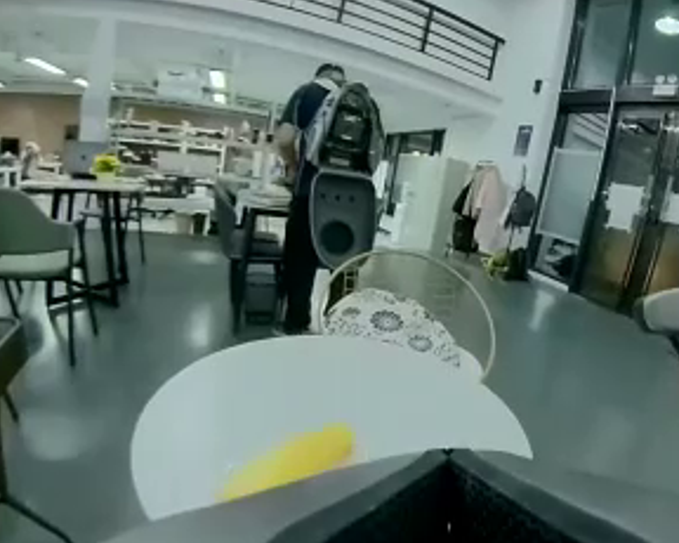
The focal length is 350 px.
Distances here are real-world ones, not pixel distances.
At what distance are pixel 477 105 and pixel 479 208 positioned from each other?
5.333 ft

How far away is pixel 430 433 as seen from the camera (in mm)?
436

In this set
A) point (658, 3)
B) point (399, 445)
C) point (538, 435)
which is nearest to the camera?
point (399, 445)

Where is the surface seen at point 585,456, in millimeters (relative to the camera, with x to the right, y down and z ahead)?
(1079, 875, 1254)

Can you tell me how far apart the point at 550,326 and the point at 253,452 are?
122.28 inches

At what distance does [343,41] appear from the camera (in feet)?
13.01

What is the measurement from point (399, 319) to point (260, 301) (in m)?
1.36

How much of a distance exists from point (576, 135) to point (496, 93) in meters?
1.44

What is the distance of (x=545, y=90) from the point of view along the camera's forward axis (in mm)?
3946

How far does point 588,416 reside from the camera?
153.4 cm

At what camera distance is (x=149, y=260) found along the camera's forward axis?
3207 mm

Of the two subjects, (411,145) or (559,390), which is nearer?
(559,390)

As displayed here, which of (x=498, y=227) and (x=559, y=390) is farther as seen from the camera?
(x=498, y=227)

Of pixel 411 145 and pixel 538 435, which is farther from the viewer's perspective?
pixel 411 145

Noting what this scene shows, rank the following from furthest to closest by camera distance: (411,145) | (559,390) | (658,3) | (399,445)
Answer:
1. (411,145)
2. (658,3)
3. (559,390)
4. (399,445)

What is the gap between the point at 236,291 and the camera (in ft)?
7.03

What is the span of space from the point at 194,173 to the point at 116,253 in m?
1.96

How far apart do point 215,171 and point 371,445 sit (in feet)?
14.71

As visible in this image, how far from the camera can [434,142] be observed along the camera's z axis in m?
5.87

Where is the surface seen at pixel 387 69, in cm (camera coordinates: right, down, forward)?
(51.7, -261.1, 425.6)

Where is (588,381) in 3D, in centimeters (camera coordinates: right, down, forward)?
(157.8, 73.6, 187.5)

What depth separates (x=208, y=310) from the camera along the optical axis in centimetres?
239.8

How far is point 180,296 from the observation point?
101.07 inches
